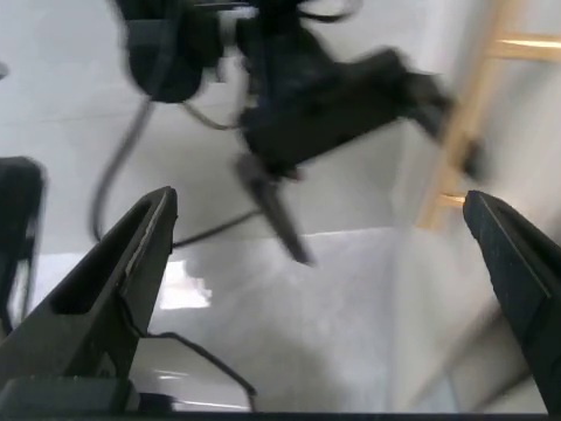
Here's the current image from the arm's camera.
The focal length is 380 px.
**Farther one, the spot at (x=112, y=343) or the spot at (x=126, y=109)?**
spot at (x=126, y=109)

**Which is further off, the spot at (x=66, y=139) or the spot at (x=374, y=89)?**
spot at (x=66, y=139)

**The spot at (x=46, y=351) closer than 5.2 in to the lens?**
yep

**Does the spot at (x=220, y=275) lie farther from the camera than the spot at (x=87, y=47)?**
yep

**Not the pixel distance, the real one: how far is the spot at (x=374, y=89) from the spot at (x=126, y=109)? (in inches) Roughly is fine. Digits only.**
21

